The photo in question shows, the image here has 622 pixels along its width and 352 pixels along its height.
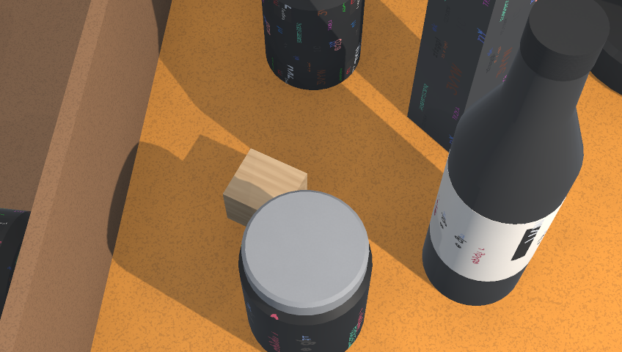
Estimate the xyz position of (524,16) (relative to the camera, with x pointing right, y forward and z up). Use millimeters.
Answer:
(115, 488, 86)

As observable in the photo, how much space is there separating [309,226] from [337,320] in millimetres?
49

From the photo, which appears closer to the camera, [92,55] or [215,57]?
[92,55]

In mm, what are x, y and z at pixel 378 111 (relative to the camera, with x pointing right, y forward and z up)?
(44, 591, 42)

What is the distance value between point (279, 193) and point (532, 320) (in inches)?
6.48

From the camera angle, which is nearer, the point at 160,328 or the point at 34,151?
the point at 160,328

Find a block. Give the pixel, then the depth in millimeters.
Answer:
[260,185], 529 millimeters

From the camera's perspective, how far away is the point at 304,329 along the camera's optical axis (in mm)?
449

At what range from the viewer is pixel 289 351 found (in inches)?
19.15

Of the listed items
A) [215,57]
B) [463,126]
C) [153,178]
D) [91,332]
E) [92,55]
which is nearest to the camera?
[463,126]

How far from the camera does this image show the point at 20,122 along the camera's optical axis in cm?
58.4

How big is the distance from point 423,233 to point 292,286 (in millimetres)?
143

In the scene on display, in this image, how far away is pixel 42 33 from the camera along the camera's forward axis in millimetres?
617

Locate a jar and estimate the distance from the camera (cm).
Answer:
(305,273), 43.5 cm

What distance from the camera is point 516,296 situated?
53.2 centimetres

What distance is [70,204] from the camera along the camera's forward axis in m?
0.453

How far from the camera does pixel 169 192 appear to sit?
1.849ft

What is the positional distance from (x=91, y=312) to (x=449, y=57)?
0.247 m

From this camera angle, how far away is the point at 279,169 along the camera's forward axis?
53.4 centimetres
